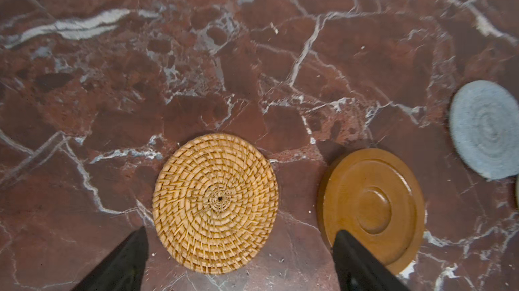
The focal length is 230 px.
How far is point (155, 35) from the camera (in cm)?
20.8
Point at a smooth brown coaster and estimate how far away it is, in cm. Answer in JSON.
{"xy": [369, 197], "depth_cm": 21.6}
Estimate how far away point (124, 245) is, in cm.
8.1
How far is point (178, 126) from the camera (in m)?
0.200
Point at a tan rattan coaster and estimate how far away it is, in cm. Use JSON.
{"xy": [215, 194], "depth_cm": 19.3}
